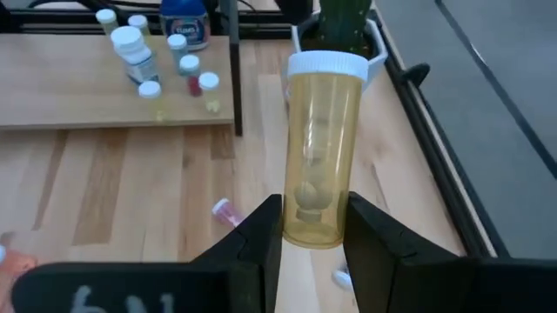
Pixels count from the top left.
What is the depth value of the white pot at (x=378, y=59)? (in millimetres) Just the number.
389
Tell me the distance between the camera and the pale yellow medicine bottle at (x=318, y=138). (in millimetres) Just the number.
93
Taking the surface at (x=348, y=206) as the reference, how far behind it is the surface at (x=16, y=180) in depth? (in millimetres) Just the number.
303
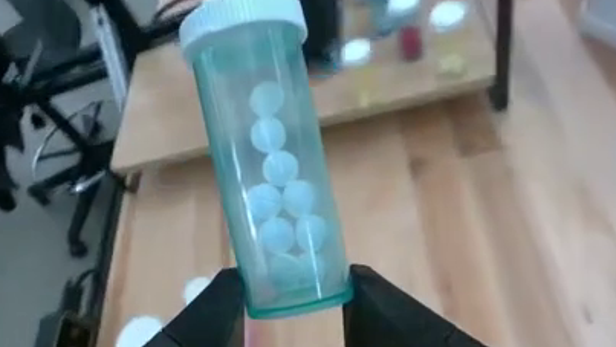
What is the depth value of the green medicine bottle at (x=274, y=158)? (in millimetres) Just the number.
98
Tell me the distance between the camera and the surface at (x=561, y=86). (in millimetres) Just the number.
481
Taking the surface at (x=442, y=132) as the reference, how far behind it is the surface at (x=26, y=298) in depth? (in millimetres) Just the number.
1092
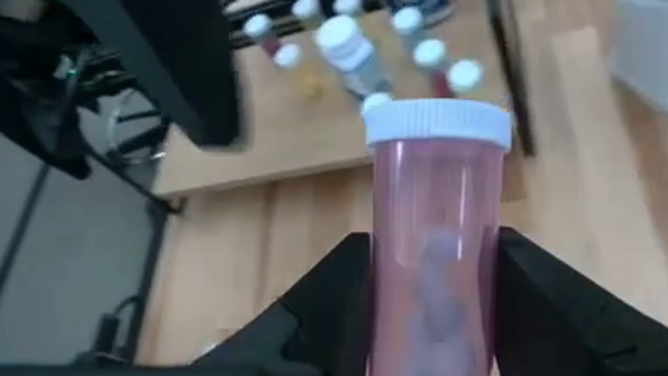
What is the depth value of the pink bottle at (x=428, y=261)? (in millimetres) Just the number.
95
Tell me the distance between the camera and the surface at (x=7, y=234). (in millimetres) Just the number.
2171
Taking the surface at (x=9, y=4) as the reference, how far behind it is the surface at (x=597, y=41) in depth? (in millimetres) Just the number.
371
